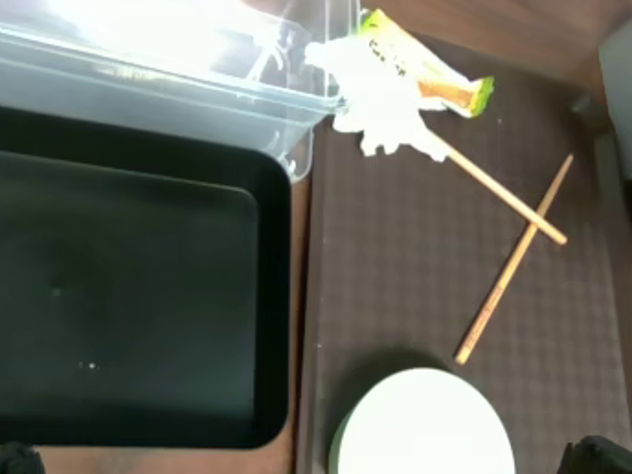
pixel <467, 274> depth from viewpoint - 466 mm
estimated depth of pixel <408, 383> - 369 mm
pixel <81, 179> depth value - 380 mm
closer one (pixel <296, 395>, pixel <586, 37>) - pixel <296, 395>
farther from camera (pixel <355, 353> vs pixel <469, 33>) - pixel <469, 33>
